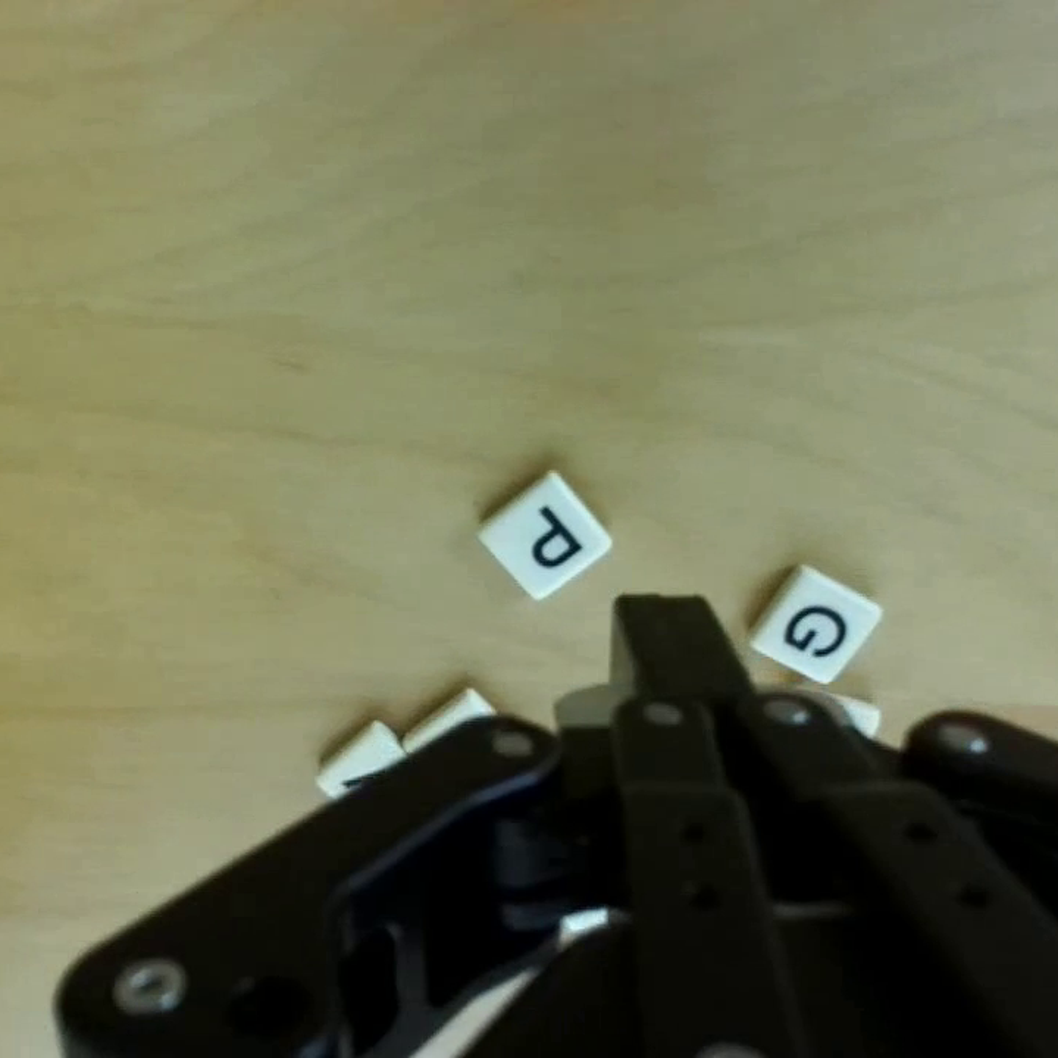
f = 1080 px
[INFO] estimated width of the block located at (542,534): 2 centimetres
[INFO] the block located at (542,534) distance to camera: 20 centimetres
